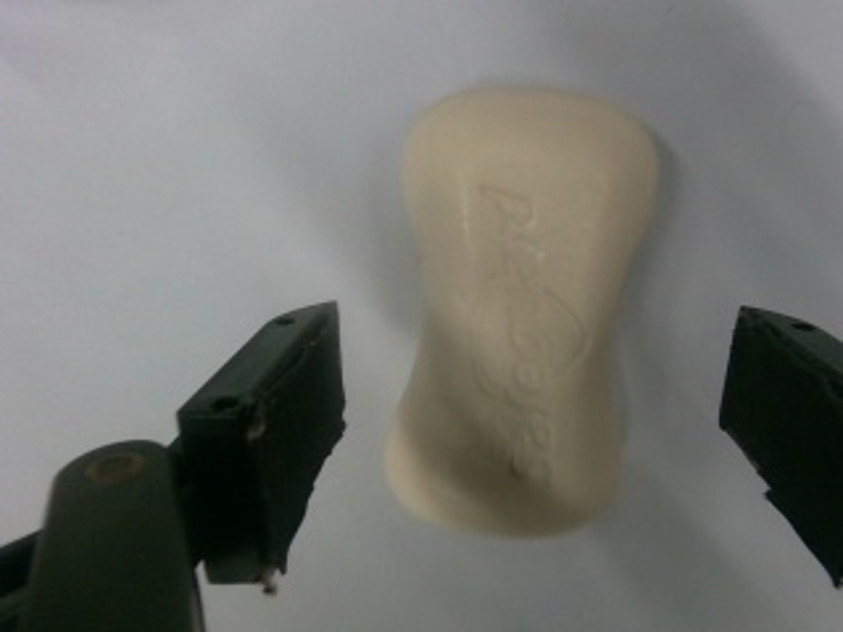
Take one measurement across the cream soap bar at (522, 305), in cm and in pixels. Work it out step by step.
Real size ≈ 9.0 cm
Edges: (509, 532), (536, 88)
Size in pixels = √((536 - 509)² + (532 - 88)²) = 445 px
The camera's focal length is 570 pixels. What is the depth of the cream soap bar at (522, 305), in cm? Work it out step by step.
Distance = focal length × real size / size in pixels = 570 × 9.0 / 445 = 11.5 cm
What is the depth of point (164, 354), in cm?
14.5
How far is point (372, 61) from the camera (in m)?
0.132
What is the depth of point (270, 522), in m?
0.069
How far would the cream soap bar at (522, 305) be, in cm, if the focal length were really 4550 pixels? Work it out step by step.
Distance = focal length × real size / size in pixels = 4550 × 9.0 / 445 = 92.0 cm
